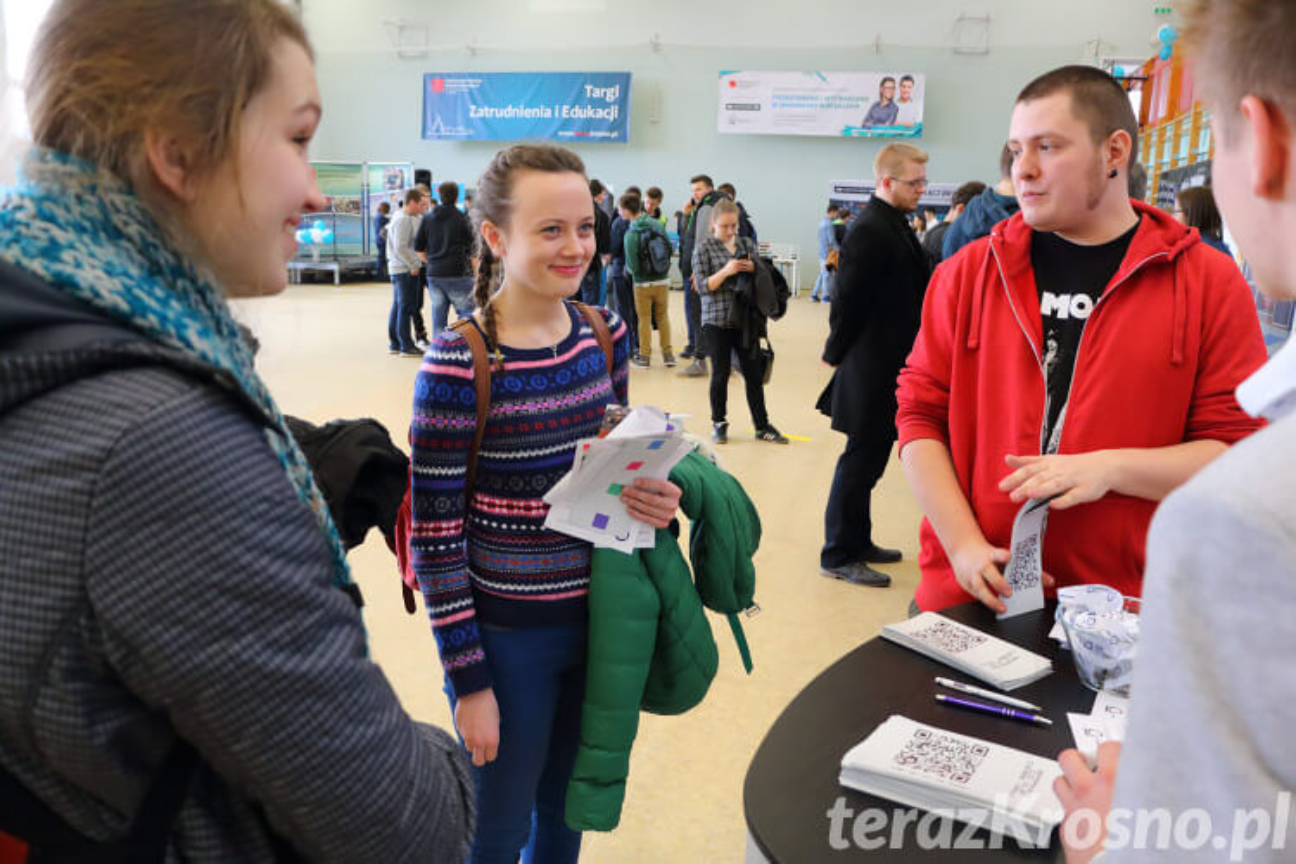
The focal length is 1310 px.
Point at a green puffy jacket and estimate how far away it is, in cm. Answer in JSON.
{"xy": [657, 633], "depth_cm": 196.0}
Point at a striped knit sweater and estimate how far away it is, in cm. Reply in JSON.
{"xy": [503, 488], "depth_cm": 186.5}
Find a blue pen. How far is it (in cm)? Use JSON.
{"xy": [994, 709], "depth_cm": 158.0}
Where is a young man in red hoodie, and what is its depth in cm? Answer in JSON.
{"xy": [1068, 362], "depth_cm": 193.3}
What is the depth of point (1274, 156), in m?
1.063
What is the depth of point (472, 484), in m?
1.869
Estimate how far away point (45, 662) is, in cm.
104.7
